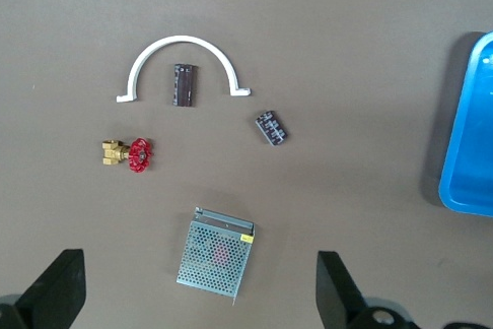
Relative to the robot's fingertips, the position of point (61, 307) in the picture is lower.
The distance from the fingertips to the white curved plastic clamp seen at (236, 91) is 42.4 cm.
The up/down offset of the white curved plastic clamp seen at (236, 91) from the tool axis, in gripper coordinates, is 7.3 cm up.
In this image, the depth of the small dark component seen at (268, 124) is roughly 57.6 cm.
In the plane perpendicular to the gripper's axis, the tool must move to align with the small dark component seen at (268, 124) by 7.2 cm to the right and 2.6 cm up.
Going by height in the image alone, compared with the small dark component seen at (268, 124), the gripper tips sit lower.
